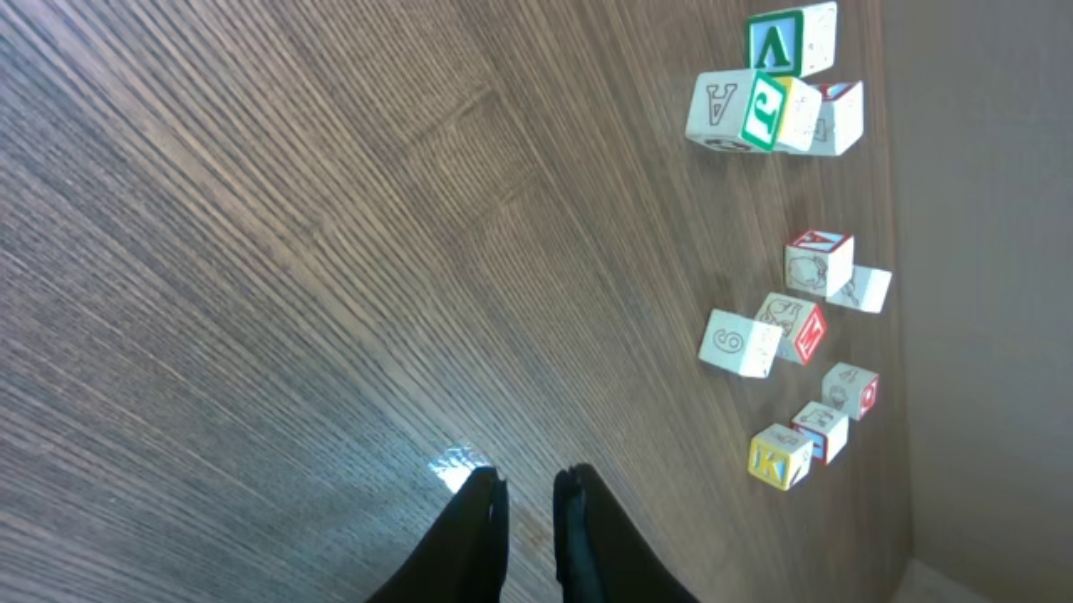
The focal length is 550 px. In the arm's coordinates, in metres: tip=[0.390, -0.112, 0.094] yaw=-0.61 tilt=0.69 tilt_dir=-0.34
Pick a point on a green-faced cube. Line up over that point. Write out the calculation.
Green-faced cube: pixel (740, 97)
Where the gripper would land: (327, 332)
Offset right in the picture ≈ 0.176 m
Offset up in the picture ≈ 0.079 m
Picture right, in the arm's axes = (cos(yaw), sin(yaw)) = (cos(-0.61), sin(-0.61)) = (0.820, -0.573)
Picture up, in the arm's axes = (-sin(yaw), cos(yaw)) = (0.573, 0.820)
Move = offset right × picture right + offset up × picture up = 0.176 × (0.820, -0.573) + 0.079 × (0.573, 0.820) = (0.190, -0.036) m
New position = tip + move = (0.390, -0.112) + (0.190, -0.036) = (0.580, -0.148) m
Length of the move = √(0.190² + (-0.036)²) = 0.193 m
Lined up already (within 0.02 m)? 0.193 ≥ 0.02, so no
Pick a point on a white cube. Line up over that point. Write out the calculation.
White cube: pixel (740, 345)
Where the gripper would land: (327, 332)
Offset right in the picture ≈ 0.205 m
Offset up in the picture ≈ -0.044 m
Picture right, in the arm's axes = (cos(yaw), sin(yaw)) = (cos(-0.61), sin(-0.61)) = (0.820, -0.573)
Picture up, in the arm's axes = (-sin(yaw), cos(yaw)) = (0.573, 0.820)
Move = offset right × picture right + offset up × picture up = 0.205 × (0.820, -0.573) + (-0.044) × (0.573, 0.820) = (0.143, -0.154) m
New position = tip + move = (0.390, -0.112) + (0.143, -0.154) = (0.533, -0.266) m
Length of the move = √(0.143² + (-0.154)²) = 0.210 m
Lined up already (within 0.02 m)? 0.210 ≥ 0.02, so no
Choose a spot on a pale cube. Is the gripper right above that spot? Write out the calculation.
Pale cube: pixel (850, 384)
Where the gripper would land: (327, 332)
Offset right in the picture ≈ 0.380 m
Offset up in the picture ≈ -0.118 m
Picture right, in the arm's axes = (cos(yaw), sin(yaw)) = (cos(-0.61), sin(-0.61)) = (0.820, -0.573)
Picture up, in the arm's axes = (-sin(yaw), cos(yaw)) = (0.573, 0.820)
Move = offset right × picture right + offset up × picture up = 0.380 × (0.820, -0.573) + (-0.118) × (0.573, 0.820) = (0.244, -0.315) m
New position = tip + move = (0.390, -0.112) + (0.244, -0.315) = (0.634, -0.427) m
Length of the move = √(0.244² + (-0.315)²) = 0.398 m
Lined up (within 0.02 m)? 0.398 ≥ 0.02, so no
